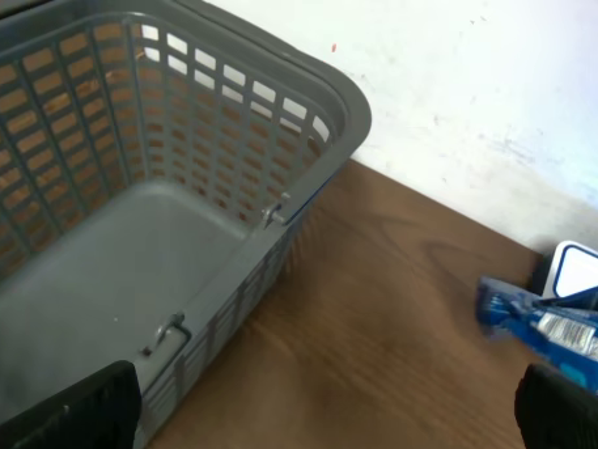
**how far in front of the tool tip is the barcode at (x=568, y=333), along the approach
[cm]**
13.6 centimeters

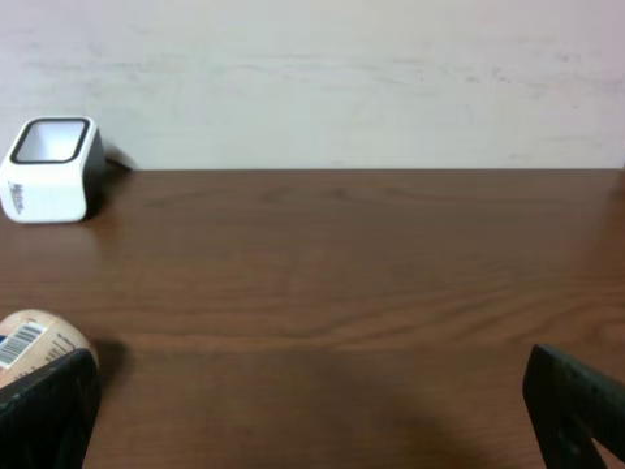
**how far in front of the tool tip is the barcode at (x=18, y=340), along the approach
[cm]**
11.2 centimeters

